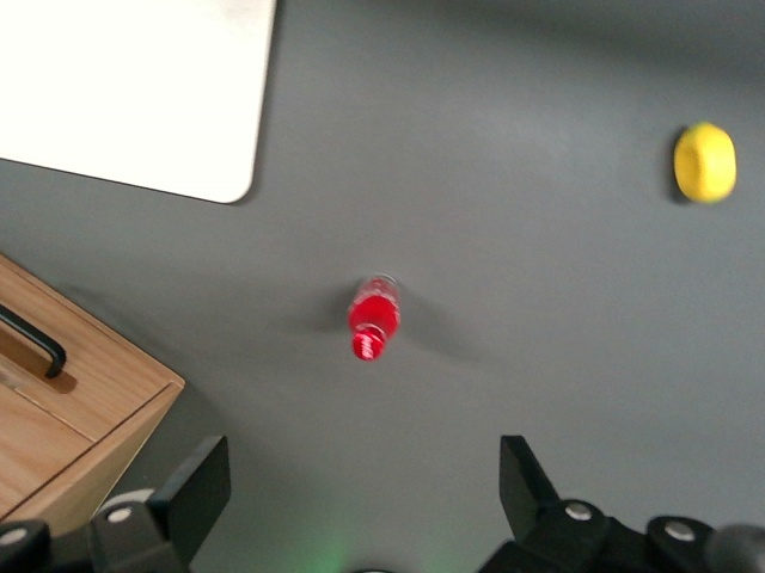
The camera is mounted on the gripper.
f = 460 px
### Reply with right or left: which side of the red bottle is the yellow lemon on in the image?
Right.

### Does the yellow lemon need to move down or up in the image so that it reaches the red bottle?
Down.

